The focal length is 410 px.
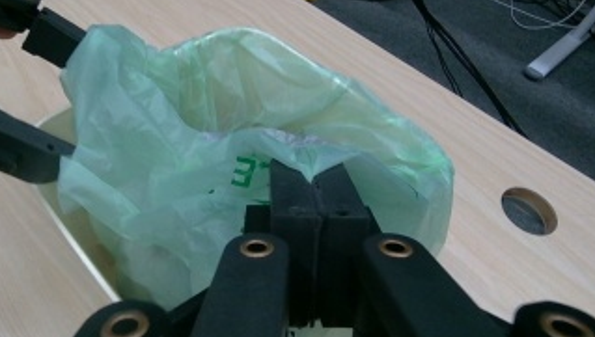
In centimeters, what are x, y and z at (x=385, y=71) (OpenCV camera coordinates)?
(10.0, -11.2, 47.1)

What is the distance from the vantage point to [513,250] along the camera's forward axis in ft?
1.170

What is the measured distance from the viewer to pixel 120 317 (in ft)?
0.188

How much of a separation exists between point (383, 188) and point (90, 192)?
10.7 cm

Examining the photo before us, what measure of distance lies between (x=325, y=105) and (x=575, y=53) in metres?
1.919

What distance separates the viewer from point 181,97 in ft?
0.773

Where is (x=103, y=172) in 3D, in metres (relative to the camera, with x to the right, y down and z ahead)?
(-0.076, 0.001, 0.154)

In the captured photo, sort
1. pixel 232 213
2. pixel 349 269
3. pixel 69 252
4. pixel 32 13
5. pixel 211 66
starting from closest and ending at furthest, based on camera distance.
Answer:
pixel 349 269
pixel 232 213
pixel 32 13
pixel 211 66
pixel 69 252

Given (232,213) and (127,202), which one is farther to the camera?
(127,202)

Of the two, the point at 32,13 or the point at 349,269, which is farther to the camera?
the point at 32,13

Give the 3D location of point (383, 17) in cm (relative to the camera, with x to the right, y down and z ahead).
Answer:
(35.2, -62.8, 169.1)

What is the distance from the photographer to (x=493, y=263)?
1.136ft

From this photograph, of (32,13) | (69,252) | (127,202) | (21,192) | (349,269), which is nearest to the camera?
(349,269)

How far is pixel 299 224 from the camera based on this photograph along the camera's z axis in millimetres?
81

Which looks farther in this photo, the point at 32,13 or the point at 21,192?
the point at 21,192

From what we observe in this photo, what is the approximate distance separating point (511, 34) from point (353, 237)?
1.972m

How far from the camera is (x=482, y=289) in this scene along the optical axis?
331mm

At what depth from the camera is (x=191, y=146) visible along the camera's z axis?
0.448ft

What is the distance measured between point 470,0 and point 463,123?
1.699 meters

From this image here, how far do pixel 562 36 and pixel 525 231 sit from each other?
180.3cm

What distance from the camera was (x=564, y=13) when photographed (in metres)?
1.866

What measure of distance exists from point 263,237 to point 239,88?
0.629ft

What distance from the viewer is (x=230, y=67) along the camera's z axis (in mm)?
250
